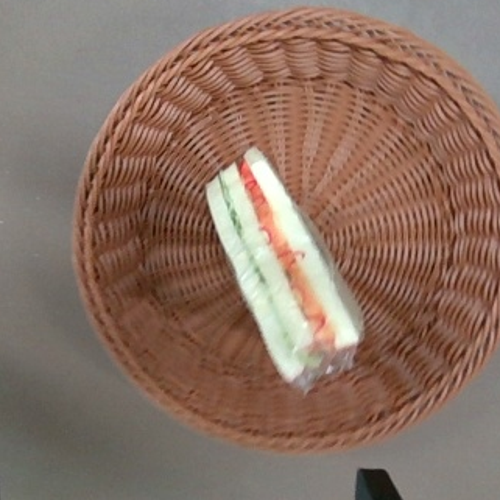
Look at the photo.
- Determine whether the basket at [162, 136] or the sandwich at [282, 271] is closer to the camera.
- The sandwich
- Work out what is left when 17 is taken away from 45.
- Taking 17 away from 45 leaves 28.
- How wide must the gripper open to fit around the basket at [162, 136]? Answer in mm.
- 291 millimeters
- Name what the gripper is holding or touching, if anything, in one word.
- Nothing
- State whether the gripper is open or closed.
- It's not clear whether the gripper is open or closed, since only a small dark tip that may be part of it shows at the bottom edge.
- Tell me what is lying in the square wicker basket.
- The wicker basket is actually round, and a wrapped sandwich is lying in it.
